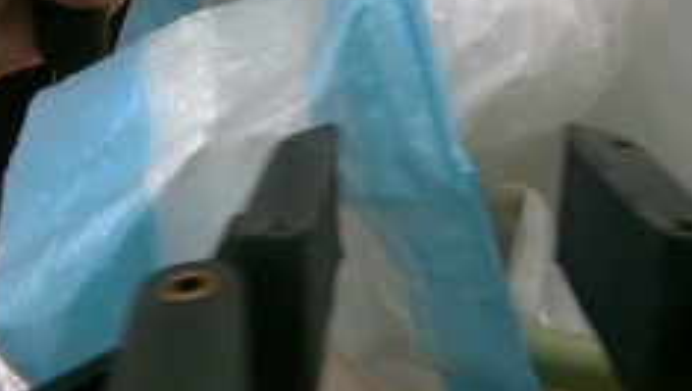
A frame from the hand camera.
Question: For this image, is the camera closer to the spot at (681, 318) or not, when compared with the spot at (1, 39)?
Answer: Yep

Question: Estimate the true distance between the spot at (681, 318) and the spot at (195, 274). Give it in inches.
Answer: ~2.1 inches

Question: Say the depth of the spot at (628, 239). Give it in inches.
Answer: ~3.0 inches

Question: I need to know which of the spot at (113, 7) and the spot at (310, 274) is farther from the camera.
Answer: The spot at (113, 7)

